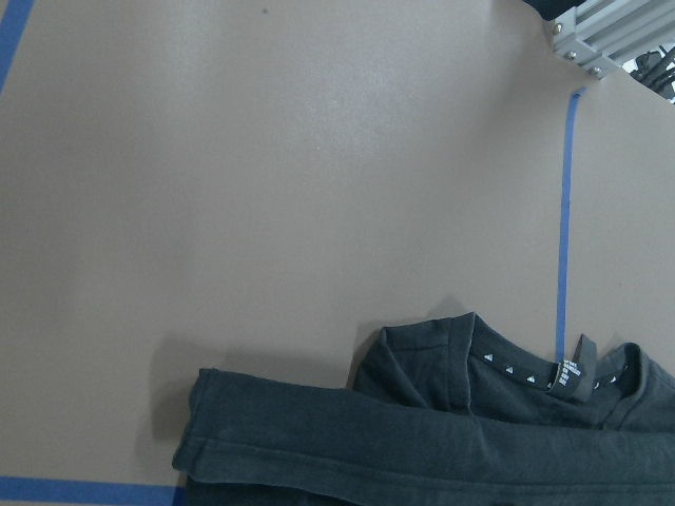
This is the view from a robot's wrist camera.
The scene depth at the spot at pixel (519,263) is 37.7 cm.
A straight line from the spot at pixel (209,362) to the spot at pixel (138,45) would be 17.8 cm long.
Measured point to point, the spot at pixel (224,444) and the spot at pixel (192,121) are 17.5 cm apart.
Along the camera's viewing axis, the spot at pixel (209,362) is 26.4 cm out.
Along the camera's viewing axis, the spot at pixel (564,438) is 35.3 cm out.
A string stretched from the spot at pixel (399,462) to the spot at pixel (564,438) would measure 14.5 cm.
Depth comparison of the spot at pixel (224,444) and the spot at pixel (399,462): the farther is the spot at pixel (399,462).
